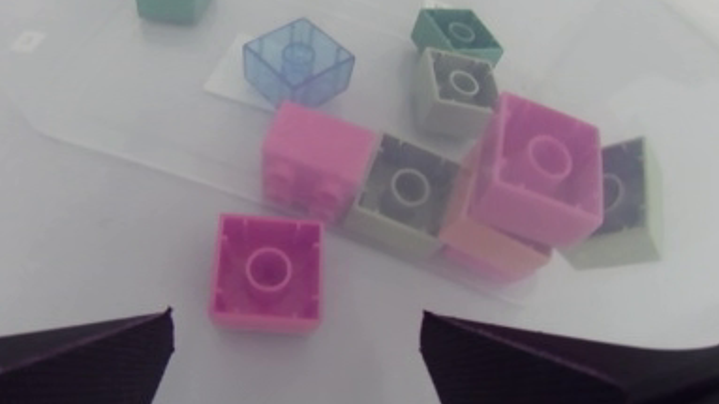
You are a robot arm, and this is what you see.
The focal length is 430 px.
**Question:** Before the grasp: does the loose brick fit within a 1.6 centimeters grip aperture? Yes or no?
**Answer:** no

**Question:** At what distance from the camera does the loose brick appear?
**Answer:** 12.8 centimeters

